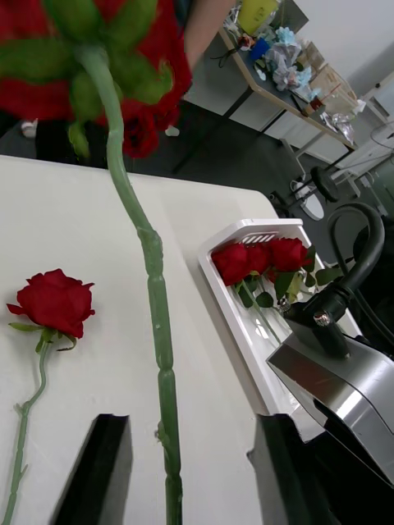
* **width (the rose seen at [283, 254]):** 6.6 centimetres
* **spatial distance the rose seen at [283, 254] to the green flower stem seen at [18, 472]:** 51.6 centimetres
